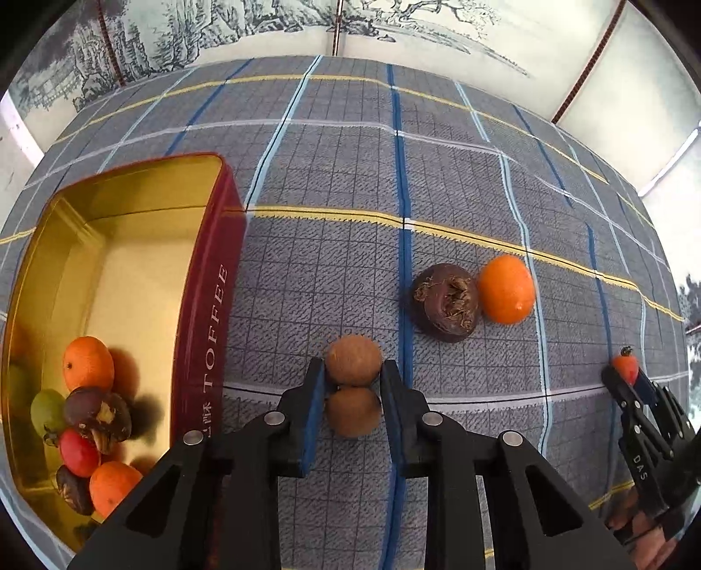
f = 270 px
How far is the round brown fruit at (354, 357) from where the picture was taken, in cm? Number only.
11.1
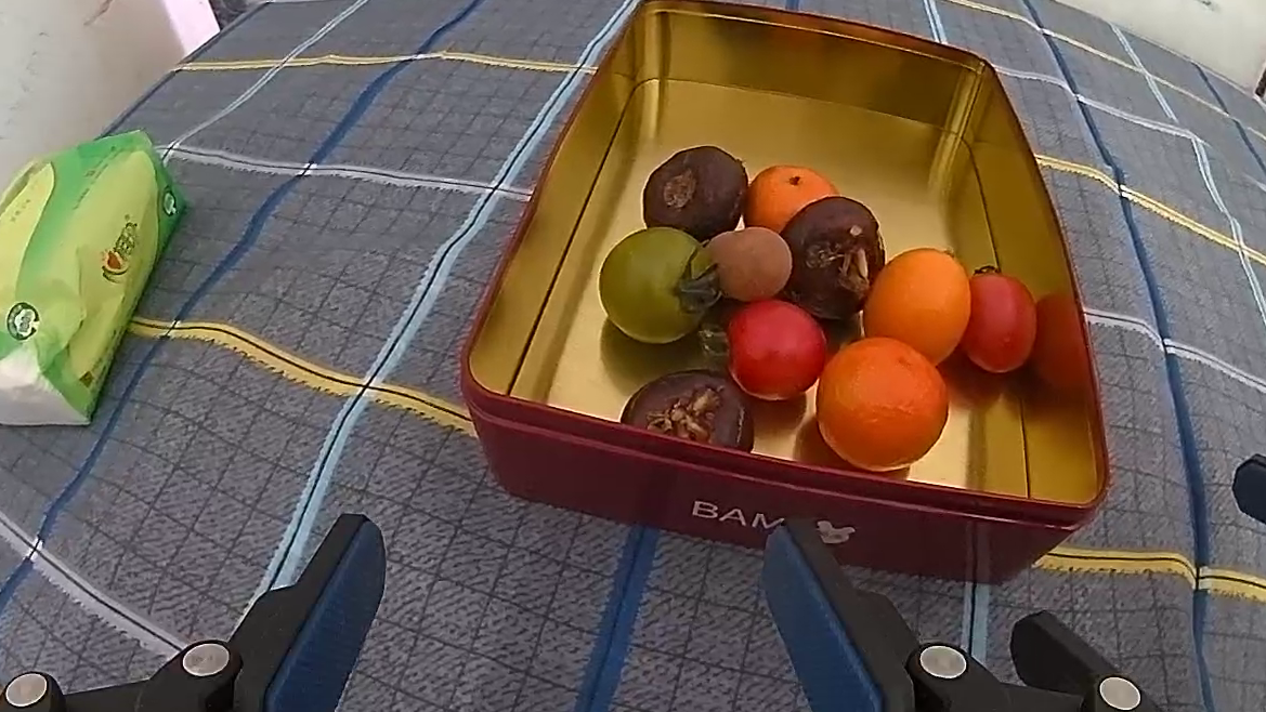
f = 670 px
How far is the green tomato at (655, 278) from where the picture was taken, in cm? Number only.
20.1
